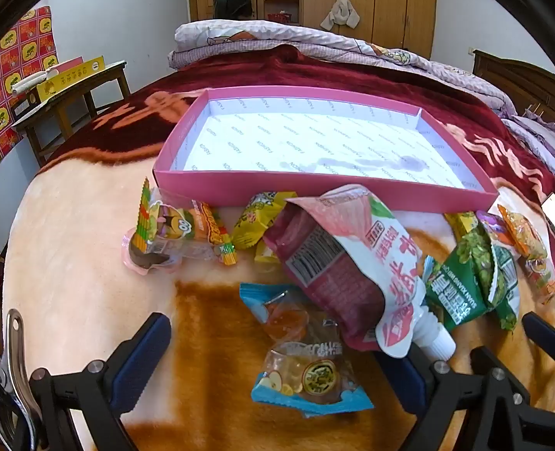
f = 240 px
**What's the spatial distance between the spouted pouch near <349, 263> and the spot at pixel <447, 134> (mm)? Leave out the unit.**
258

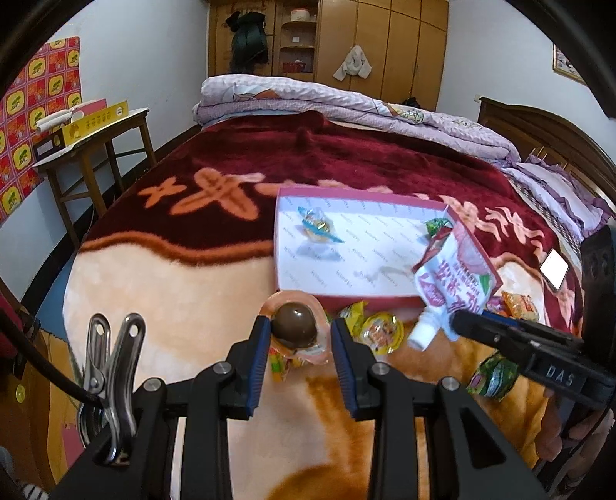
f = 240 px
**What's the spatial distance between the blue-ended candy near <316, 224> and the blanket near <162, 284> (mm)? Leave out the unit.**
181

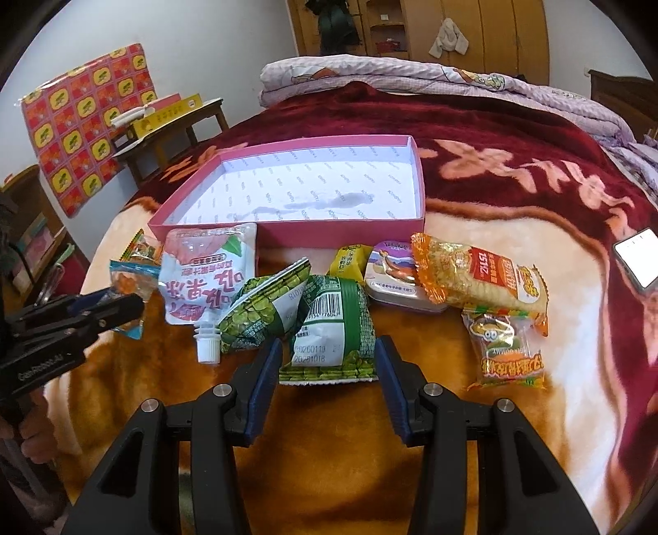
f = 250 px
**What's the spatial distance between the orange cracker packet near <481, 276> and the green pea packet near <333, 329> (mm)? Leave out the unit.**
89

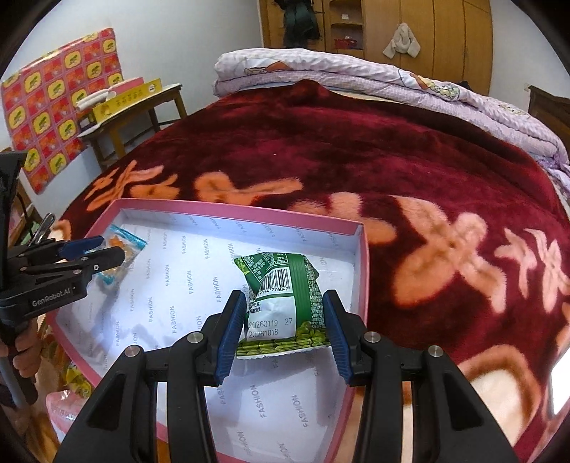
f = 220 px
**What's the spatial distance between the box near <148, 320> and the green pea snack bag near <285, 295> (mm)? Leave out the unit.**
124

